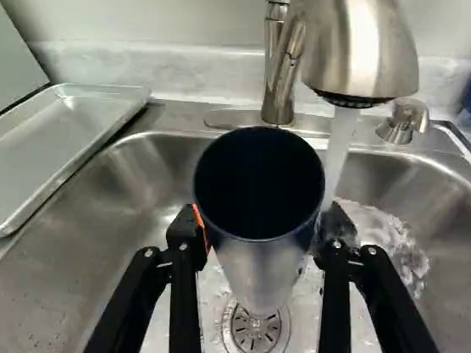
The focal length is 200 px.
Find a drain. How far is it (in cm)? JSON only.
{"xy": [246, 333], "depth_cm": 32.7}
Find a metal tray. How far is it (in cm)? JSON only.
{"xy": [39, 143], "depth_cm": 33.4}
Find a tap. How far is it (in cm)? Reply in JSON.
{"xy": [346, 39], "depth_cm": 8.9}
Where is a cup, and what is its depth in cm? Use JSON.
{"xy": [259, 188], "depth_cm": 17.7}
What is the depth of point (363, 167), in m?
0.326
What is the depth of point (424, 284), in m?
0.306
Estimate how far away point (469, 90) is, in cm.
34.1
